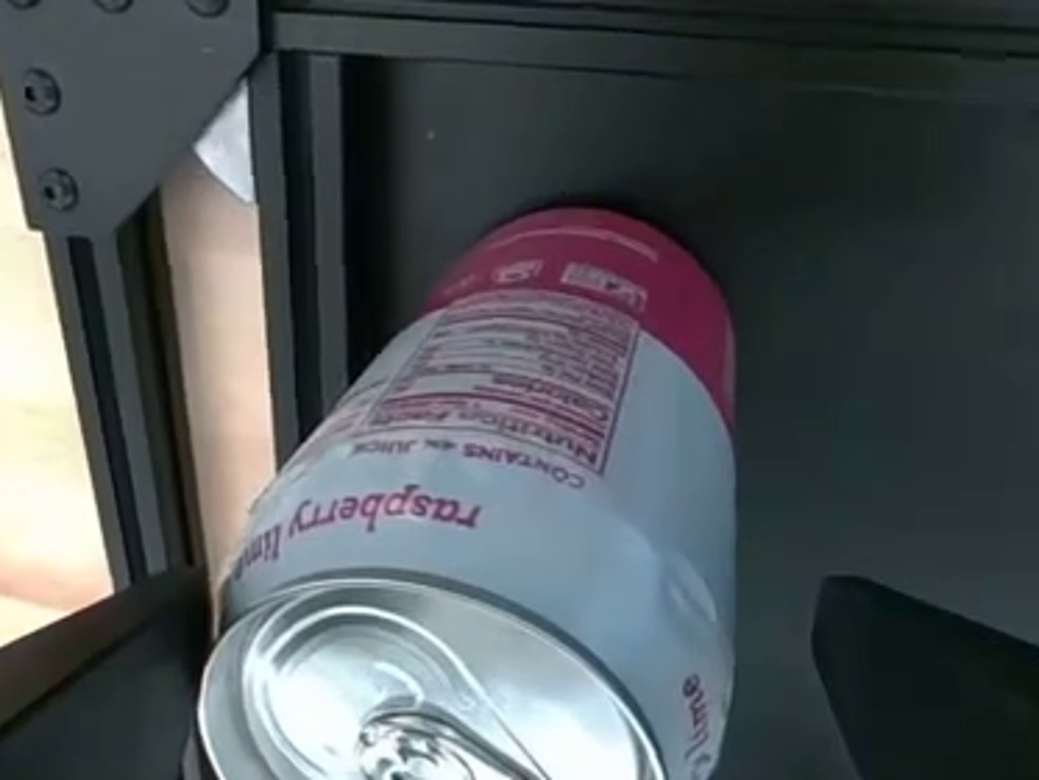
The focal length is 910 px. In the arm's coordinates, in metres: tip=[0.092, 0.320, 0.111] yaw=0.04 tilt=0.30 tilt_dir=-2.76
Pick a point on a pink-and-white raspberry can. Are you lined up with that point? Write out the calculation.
Pink-and-white raspberry can: pixel (494, 580)
Spot straight below the gripper: (518, 619)
Offset right in the picture ≈ 0.001 m
Offset up in the picture ≈ 0.017 m
Picture right, in the arm's axes = (cos(yaw), sin(yaw)) = (cos(0.04), sin(0.04)) = (0.999, 0.040)
Picture up, in the arm's axes = (-sin(yaw), cos(yaw)) = (-0.040, 0.999)
Move = offset right × picture right + offset up × picture up = 0.001 × (0.999, 0.040) + 0.017 × (-0.040, 0.999) = (0.000, 0.017) m
Target = tip + move = (0.092, 0.320) + (0.000, 0.017) = (0.092, 0.337) m
Distance to move = √(0.000² + 0.017²) = 0.017 m
Lined up (within 0.02 m)? 0.017 < 0.02, so yes
